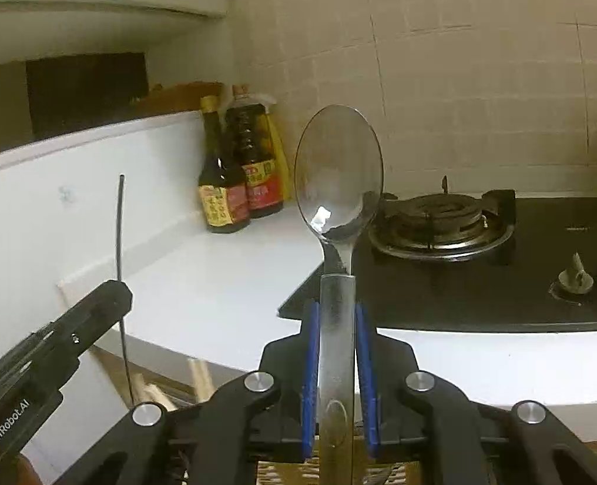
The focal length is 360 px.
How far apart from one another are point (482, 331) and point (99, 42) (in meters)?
0.990

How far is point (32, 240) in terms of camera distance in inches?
17.05

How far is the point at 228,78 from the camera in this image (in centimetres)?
84.8

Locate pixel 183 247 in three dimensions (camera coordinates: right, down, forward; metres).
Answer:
(-0.225, 0.012, 0.682)

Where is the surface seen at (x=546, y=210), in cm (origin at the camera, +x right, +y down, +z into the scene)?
(42.3, -5.1, 51.3)

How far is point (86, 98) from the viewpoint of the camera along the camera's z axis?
31.46 inches

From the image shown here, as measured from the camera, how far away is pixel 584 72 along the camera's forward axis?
0.499 meters

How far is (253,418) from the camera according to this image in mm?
74

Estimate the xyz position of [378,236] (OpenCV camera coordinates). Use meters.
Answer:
(0.118, -0.009, 0.529)

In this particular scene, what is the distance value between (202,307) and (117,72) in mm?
822

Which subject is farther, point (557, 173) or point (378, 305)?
point (557, 173)

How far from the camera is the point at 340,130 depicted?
0.144 metres

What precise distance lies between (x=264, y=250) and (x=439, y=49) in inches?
21.16

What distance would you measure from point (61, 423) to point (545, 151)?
40.95 inches

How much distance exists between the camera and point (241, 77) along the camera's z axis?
0.853 meters

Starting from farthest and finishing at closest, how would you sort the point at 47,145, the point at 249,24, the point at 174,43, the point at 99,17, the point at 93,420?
1. the point at 174,43
2. the point at 249,24
3. the point at 99,17
4. the point at 93,420
5. the point at 47,145

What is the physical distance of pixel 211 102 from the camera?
656 mm

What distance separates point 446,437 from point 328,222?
3.64 inches

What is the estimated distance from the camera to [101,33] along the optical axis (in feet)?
2.161

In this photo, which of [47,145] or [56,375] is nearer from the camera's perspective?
[56,375]

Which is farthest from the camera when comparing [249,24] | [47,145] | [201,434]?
[249,24]

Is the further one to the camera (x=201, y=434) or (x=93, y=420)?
(x=93, y=420)

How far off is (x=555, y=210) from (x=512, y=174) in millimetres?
182
